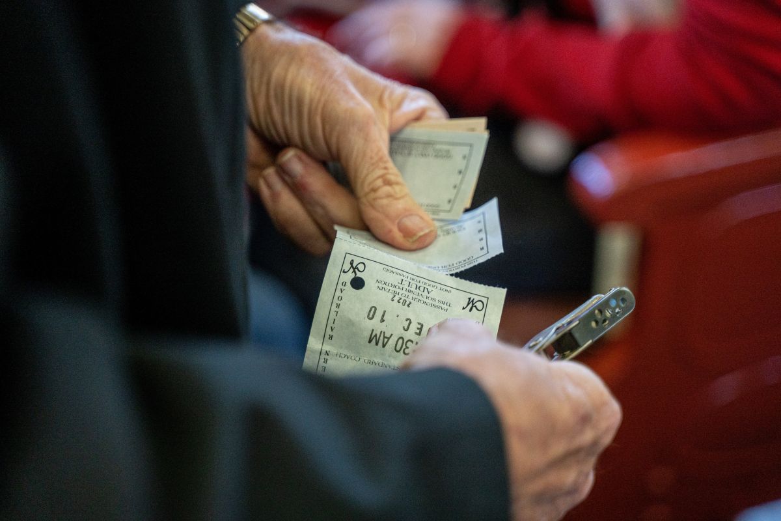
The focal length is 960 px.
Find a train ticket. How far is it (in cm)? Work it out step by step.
Pixel: (385, 310)
Edge pixels: (312, 325), (504, 290)
Span in pixels = sqrt((504 - 312)^2 + (325 - 290)^2) = 195 px
Real span ≈ 8.3 cm
Depth = focal length * real span / span in pixels = 960 * 8.3 / 195 = 40.9 cm
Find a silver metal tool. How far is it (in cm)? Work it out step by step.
Pixel: (583, 325)
Edge pixels: (534, 352), (632, 294)
Span in pixels = sqrt((632 - 534)^2 + (352 - 294)^2) = 114 px
Real span ≈ 4.7 cm
Depth = focal length * real span / span in pixels = 960 * 4.7 / 114 = 39.6 cm
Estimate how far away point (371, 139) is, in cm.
45.9
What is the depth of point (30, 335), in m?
0.286
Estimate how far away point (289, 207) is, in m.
0.499
